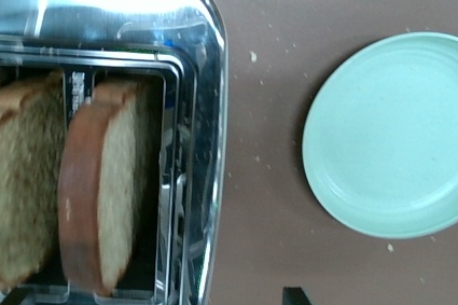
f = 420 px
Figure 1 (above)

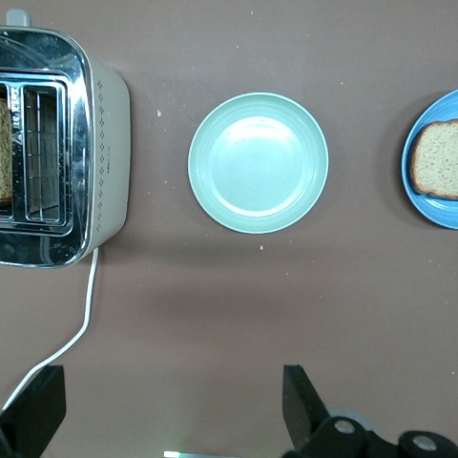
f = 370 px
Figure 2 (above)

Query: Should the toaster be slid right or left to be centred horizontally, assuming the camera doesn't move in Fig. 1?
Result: right
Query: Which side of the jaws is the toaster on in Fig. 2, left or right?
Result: left
